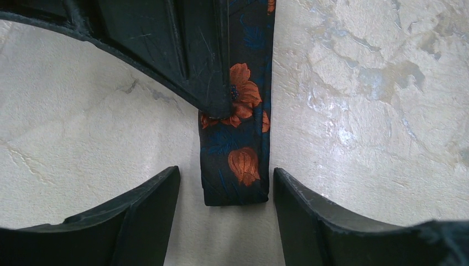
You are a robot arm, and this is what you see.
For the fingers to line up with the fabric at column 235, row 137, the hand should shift 0.6 centimetres to the right.
